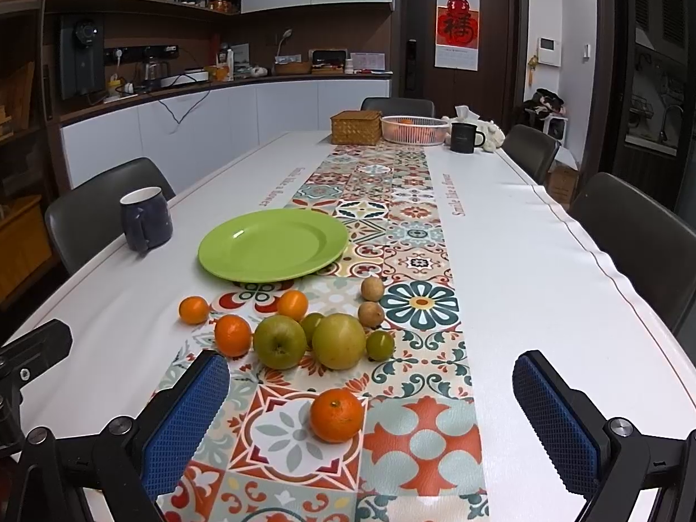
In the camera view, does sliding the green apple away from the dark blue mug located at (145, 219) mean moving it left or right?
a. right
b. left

a.

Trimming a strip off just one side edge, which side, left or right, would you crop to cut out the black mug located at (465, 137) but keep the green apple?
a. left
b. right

b.

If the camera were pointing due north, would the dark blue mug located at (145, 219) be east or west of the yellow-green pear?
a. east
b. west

b.

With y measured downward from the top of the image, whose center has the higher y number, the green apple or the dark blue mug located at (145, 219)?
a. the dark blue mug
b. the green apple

b.

